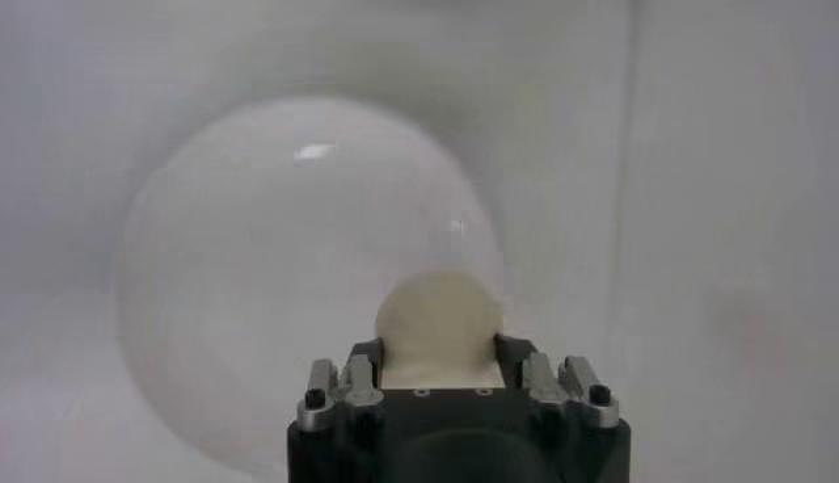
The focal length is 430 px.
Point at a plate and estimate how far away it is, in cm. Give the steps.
Location: (264, 277)
Edge pixels: (139, 386), (437, 145)
Apparent span = sqrt((437 - 139)^2 + (386 - 145)^2) = 383 px
True span ≈ 30.2 cm
Distance from the camera = focal length * true span / apparent span = 430 * 30.2 / 383 = 33.9 cm
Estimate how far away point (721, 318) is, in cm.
54.5
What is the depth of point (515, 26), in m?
0.440
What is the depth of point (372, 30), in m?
0.389
